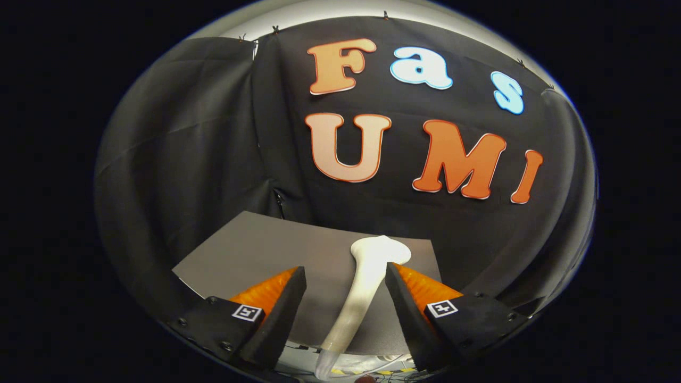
* **nearest pick (the spot at pixel <255, 221>, the spot at pixel <316, 174>):** the spot at pixel <255, 221>
* **nearest pick (the spot at pixel <431, 99>, the spot at pixel <488, 201>):** the spot at pixel <431, 99>
* **the spot at pixel <464, 194> depth from viewpoint:** 58.4 cm
* **the spot at pixel <347, 192> depth from viewpoint:** 74.9 cm
* **the spot at pixel <242, 150> depth value:** 66.1 cm
